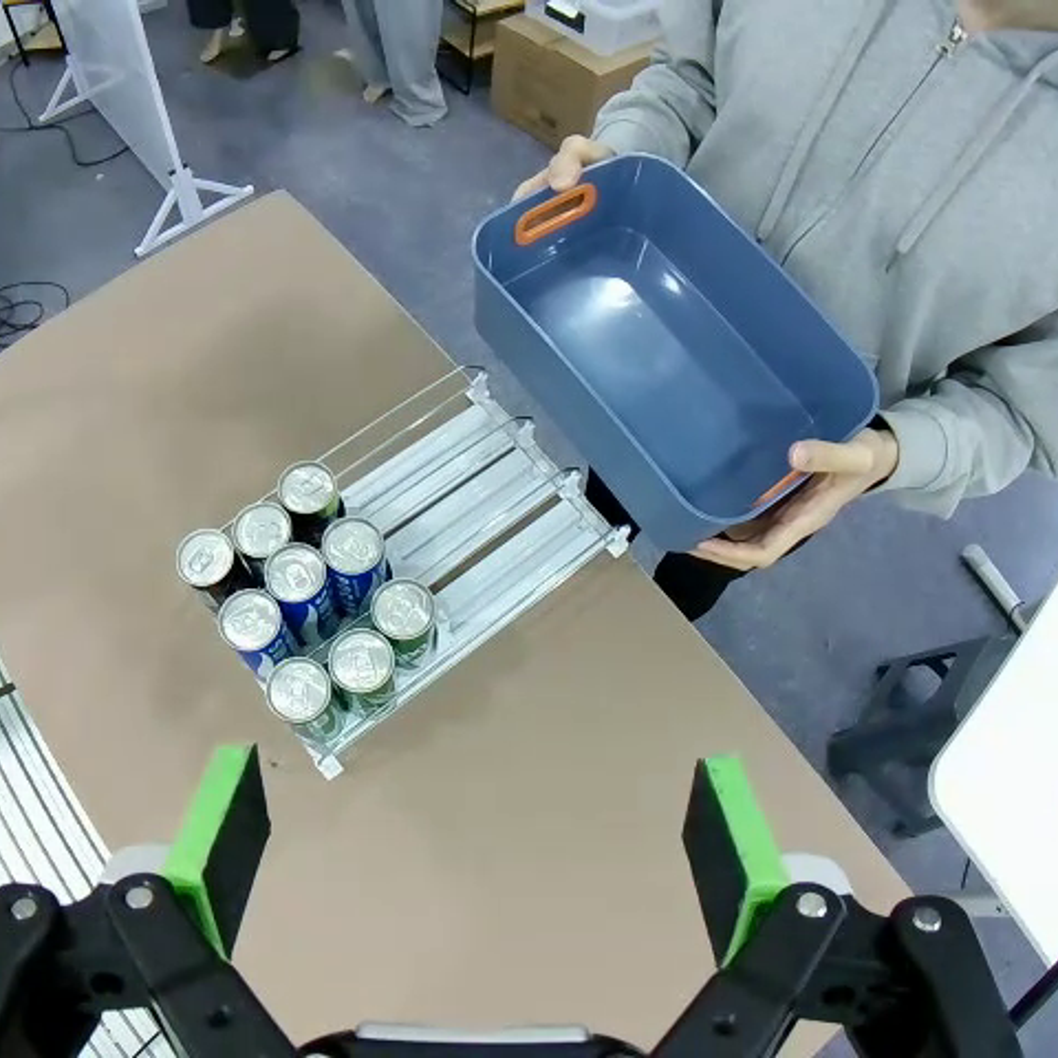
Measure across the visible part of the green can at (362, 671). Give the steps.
Real span: about 5.0 cm
Edges: (329, 671), (393, 671)
Apparent span = 393 - 329 = 64 px
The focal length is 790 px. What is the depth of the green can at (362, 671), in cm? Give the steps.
Distance from the camera = focal length * real span / apparent span = 790 * 5.0 / 64 = 61.7 cm
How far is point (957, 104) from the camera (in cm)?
39.8
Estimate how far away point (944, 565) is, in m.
1.831
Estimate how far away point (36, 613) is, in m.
0.754
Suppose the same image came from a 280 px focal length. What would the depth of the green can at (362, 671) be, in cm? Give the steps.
Distance from the camera = focal length * real span / apparent span = 280 * 5.0 / 64 = 21.9 cm
